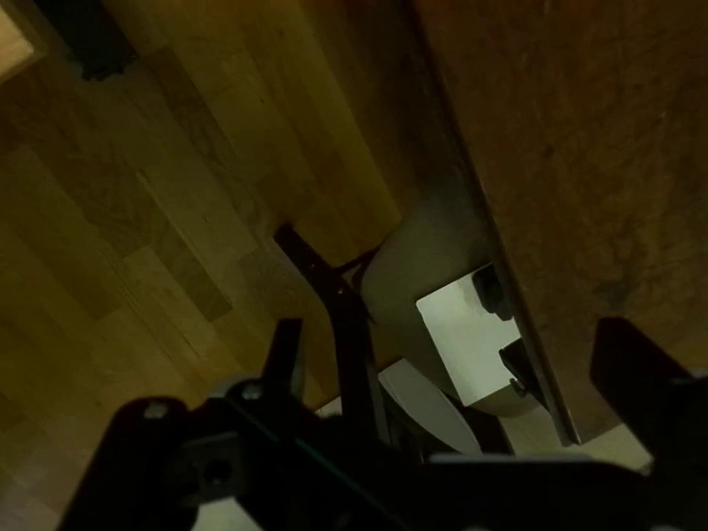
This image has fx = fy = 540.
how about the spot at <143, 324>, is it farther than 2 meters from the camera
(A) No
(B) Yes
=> (A) No
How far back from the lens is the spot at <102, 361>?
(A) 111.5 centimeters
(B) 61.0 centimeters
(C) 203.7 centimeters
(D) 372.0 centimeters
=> (A) 111.5 centimeters
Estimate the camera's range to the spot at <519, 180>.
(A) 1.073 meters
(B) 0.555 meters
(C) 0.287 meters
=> (C) 0.287 meters
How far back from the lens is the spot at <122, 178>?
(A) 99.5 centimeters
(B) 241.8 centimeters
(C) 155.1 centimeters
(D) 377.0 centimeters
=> (A) 99.5 centimeters
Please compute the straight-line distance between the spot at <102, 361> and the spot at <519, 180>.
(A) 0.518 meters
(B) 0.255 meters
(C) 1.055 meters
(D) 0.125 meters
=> (C) 1.055 meters
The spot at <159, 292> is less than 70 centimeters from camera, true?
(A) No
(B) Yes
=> (A) No
